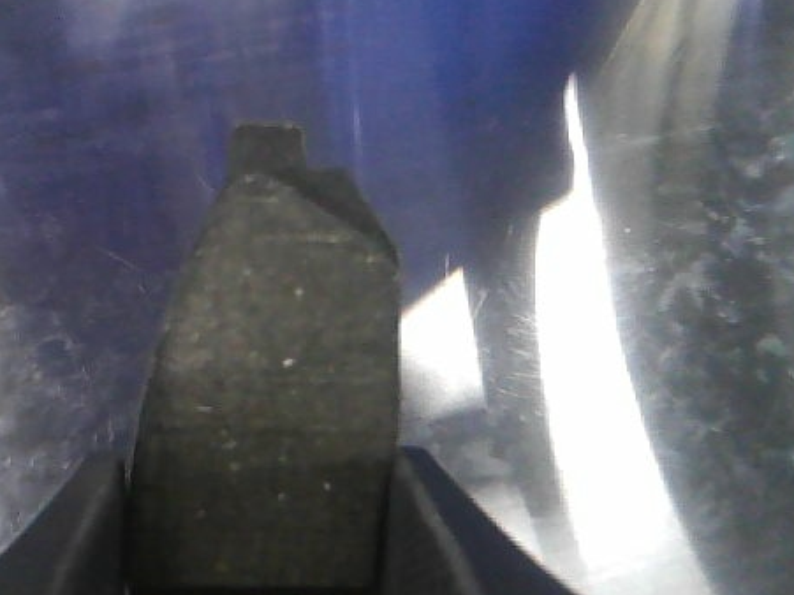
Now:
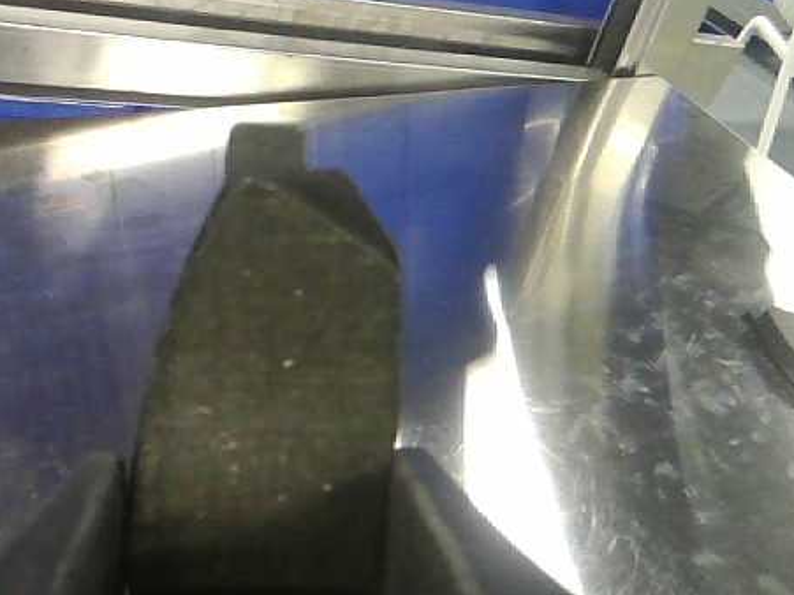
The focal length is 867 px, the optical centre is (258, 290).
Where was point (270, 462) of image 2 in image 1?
moved
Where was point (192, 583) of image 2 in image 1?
moved
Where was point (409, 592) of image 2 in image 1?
on the gripper
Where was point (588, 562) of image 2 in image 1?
[668, 458]
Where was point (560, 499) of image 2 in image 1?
[643, 381]
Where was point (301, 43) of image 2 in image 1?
out of view
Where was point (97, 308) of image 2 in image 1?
[107, 136]
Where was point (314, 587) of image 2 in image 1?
moved
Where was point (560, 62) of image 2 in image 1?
out of view
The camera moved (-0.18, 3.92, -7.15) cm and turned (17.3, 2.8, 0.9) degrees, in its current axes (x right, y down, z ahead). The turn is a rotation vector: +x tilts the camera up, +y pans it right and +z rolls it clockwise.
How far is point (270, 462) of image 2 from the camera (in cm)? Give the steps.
Match in image 1: it moved, so can't triangulate
Estimated depth ≈ 11.6 cm
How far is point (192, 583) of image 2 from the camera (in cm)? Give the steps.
Match in image 1: it moved, so can't triangulate
Estimated depth ≈ 11.7 cm
